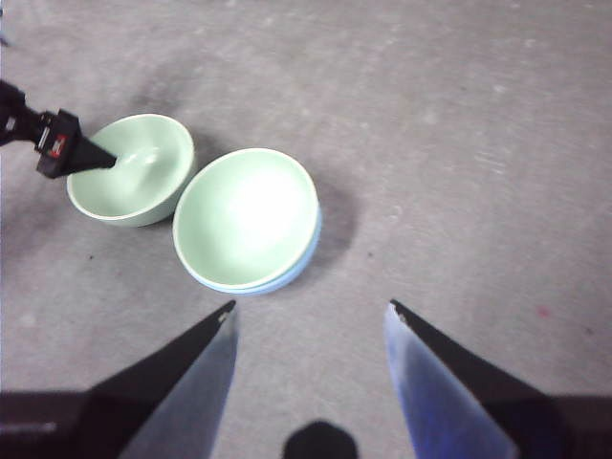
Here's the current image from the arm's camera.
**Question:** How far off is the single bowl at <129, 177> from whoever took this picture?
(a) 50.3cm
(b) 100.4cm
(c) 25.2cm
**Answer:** a

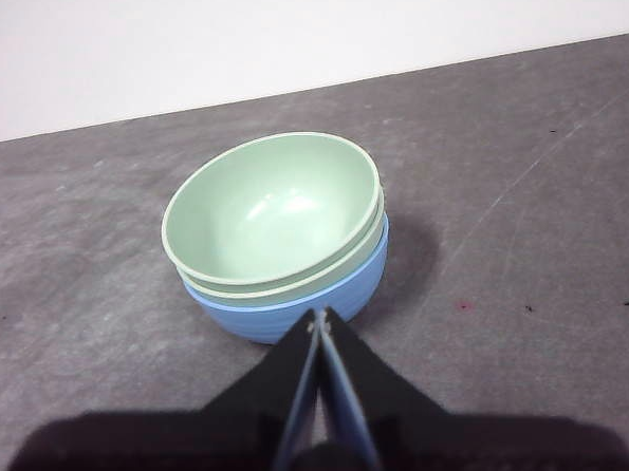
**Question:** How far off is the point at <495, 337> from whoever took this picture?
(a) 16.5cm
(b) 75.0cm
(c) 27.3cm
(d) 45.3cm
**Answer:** c

